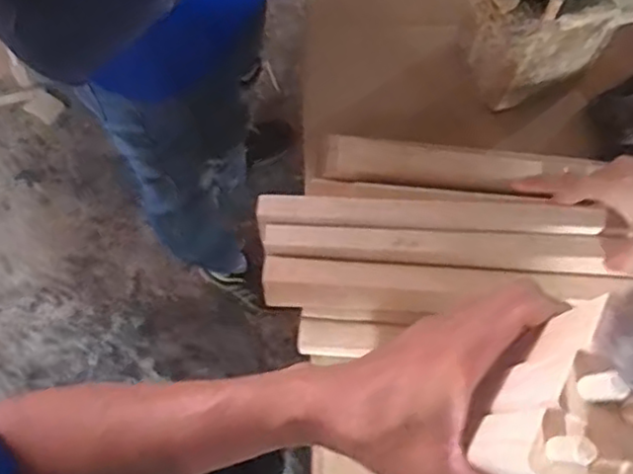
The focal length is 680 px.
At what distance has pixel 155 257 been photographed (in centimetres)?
152.8

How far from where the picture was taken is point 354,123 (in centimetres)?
74.6

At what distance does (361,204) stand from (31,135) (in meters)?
1.227

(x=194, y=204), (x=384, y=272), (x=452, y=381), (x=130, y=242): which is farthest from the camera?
(x=130, y=242)

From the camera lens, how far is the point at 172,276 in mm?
1503

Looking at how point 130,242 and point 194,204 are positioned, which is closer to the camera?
point 194,204

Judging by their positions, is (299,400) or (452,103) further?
(452,103)

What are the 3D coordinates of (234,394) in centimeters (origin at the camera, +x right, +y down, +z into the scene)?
(-4.8, 9.3, 40.0)

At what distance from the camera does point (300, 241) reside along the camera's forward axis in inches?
23.97

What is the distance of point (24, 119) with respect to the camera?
5.230 ft

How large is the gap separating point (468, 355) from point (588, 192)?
1.055 feet

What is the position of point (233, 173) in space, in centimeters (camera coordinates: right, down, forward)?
(-11.7, -9.0, 96.0)

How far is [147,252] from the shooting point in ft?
5.019

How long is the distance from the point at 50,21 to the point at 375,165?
0.357 meters

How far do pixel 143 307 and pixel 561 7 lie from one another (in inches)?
43.96

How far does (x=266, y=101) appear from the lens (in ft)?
5.118

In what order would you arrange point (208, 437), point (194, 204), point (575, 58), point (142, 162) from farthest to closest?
point (194, 204) → point (142, 162) → point (575, 58) → point (208, 437)

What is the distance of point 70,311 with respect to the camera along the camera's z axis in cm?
147.5

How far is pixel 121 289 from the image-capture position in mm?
1536

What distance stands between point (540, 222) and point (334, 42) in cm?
30.6

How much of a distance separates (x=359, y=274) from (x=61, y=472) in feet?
0.987

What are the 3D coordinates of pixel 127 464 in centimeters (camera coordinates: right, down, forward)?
(-11.0, 13.2, 39.1)

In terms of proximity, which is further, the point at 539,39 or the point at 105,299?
the point at 105,299
